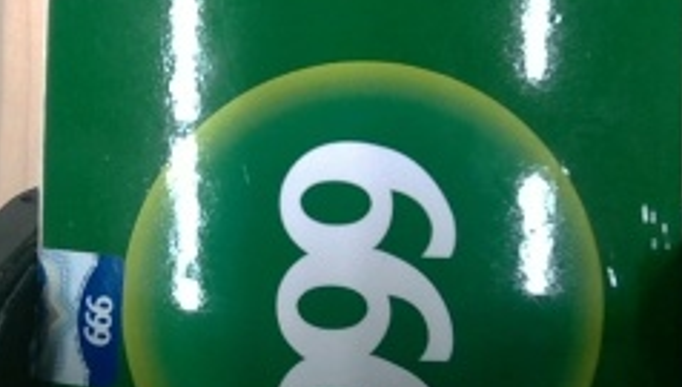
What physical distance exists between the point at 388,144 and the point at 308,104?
0.010 m

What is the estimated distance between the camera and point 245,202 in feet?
0.231

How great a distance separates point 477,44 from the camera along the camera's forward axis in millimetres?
72

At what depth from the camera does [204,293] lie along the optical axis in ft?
0.233

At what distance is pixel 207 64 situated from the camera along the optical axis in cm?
7.0

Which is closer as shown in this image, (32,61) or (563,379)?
(563,379)

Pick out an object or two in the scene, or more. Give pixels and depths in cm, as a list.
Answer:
- green box (359, 219): 7.2 cm

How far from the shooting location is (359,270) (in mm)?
72

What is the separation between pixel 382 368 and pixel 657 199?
3.8cm

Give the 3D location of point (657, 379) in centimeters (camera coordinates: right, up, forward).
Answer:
(3.8, -2.2, 8.0)

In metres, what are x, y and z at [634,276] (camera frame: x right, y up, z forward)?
(0.035, -0.010, 0.078)

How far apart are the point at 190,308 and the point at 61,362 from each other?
0.018 metres

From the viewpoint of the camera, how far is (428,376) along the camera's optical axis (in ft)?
0.242

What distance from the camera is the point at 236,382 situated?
72 millimetres

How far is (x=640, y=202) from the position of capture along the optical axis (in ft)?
0.255

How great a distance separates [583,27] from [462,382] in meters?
0.043
